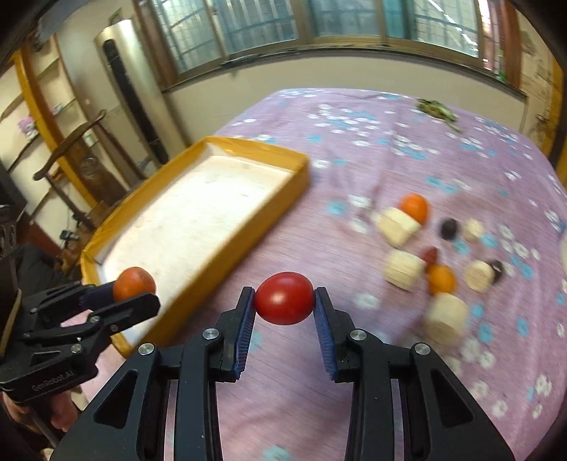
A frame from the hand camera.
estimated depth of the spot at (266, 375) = 0.15 m.
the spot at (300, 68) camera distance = 1.01 m.
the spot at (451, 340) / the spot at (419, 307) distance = 0.04 m.
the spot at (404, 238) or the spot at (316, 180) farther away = The spot at (316, 180).
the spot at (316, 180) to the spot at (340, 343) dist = 0.25 m.
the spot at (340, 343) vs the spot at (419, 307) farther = The spot at (419, 307).
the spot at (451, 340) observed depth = 0.12 m.
